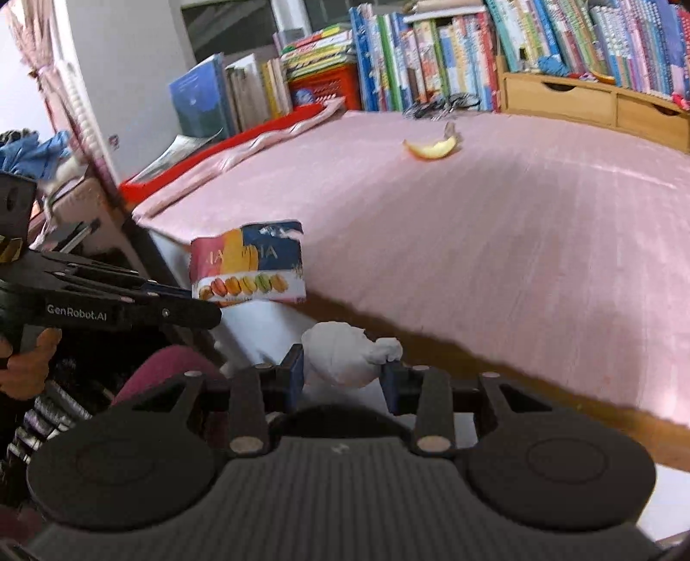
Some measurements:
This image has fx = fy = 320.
Using depth, how far is the spot at (149,168) from the spot at (278,150)? 37.8 centimeters
The spot at (216,267) to the spot at (577,213), how far? 29.2 centimeters
how far past the spot at (216,267) is the spot at (551,77), depth-wise 23.9 centimeters
What's the depth to the spot at (296,452)? 5.4 centimeters
i need the depth for the spot at (316,218) 31.0 centimeters
Does the spot at (149,168) fall at a range of less than 100 centimeters from the camera? (yes/no) yes
The spot at (551,77) and the spot at (296,452): distance? 71.6 centimeters
What's the camera's distance to the spot at (577,213)? 21.9 centimeters
